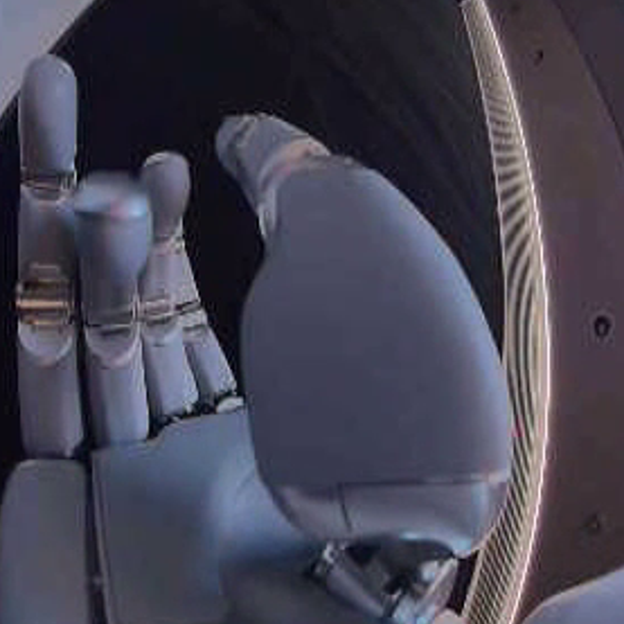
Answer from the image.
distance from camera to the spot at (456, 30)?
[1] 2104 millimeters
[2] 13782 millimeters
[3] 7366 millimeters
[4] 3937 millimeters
[1]
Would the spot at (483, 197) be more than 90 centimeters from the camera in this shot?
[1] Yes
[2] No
[1]
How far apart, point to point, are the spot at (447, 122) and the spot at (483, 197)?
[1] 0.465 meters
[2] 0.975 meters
[1]
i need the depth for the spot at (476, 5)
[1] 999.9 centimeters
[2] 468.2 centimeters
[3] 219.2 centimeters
[3]
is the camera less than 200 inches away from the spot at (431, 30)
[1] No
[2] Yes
[2]
